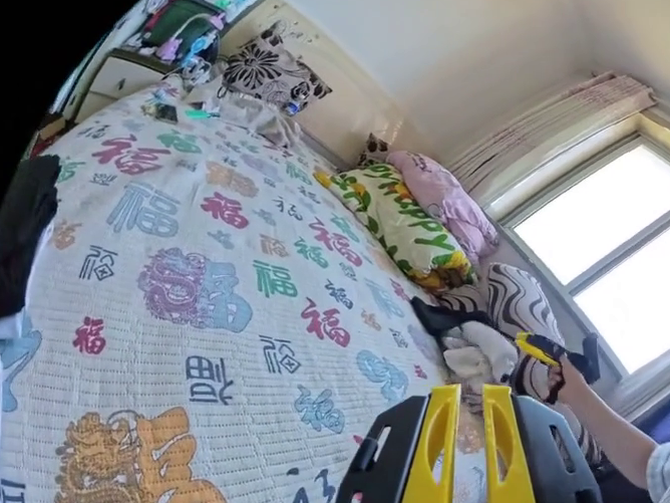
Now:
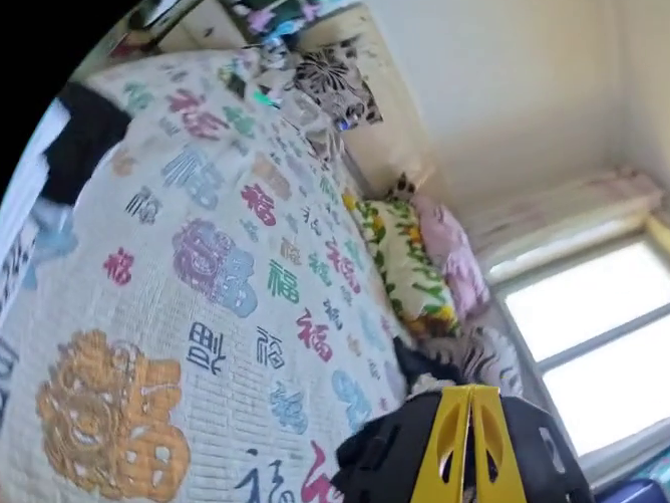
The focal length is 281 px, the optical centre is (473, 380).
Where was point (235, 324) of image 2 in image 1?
[233, 342]
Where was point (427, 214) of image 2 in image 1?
[408, 166]
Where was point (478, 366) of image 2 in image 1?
[506, 305]
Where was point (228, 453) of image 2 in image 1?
[266, 483]
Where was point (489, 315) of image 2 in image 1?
[502, 251]
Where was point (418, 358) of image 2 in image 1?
[442, 313]
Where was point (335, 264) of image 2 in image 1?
[326, 243]
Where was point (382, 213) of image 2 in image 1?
[361, 179]
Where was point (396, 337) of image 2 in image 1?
[413, 298]
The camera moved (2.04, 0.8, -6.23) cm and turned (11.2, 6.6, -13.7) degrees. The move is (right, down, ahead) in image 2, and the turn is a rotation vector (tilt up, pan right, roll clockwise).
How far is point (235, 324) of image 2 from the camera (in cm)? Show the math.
In image 1: (233, 342)
Lens distortion: too large to triangulate
Estimated depth ≈ 34.3 cm
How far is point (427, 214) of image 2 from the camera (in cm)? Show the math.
In image 1: (408, 166)
Lens distortion: too large to triangulate
Estimated depth ≈ 164.7 cm
